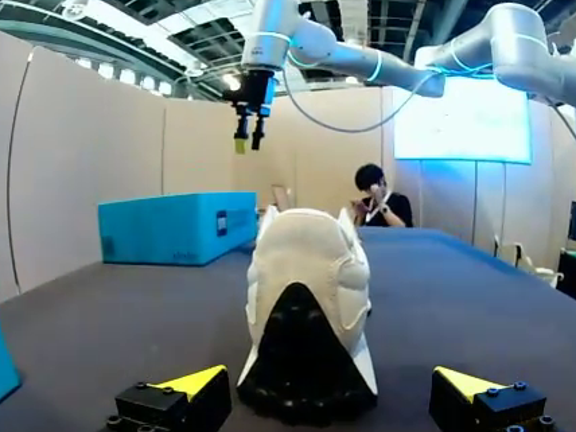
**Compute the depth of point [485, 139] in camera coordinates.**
1.538 m

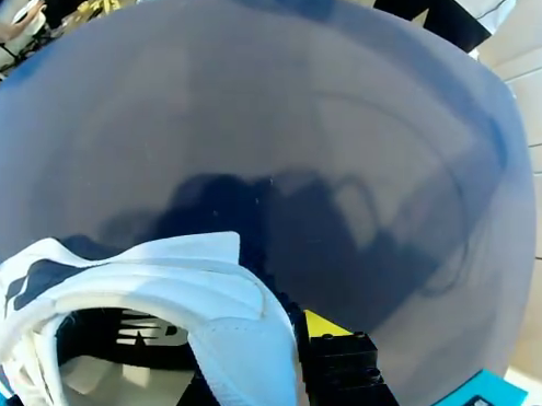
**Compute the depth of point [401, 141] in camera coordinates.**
0.213 m

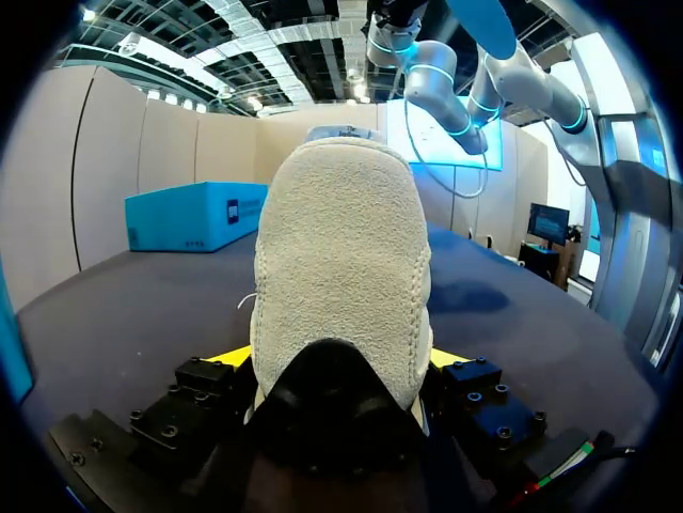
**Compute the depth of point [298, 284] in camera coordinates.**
0.077 m

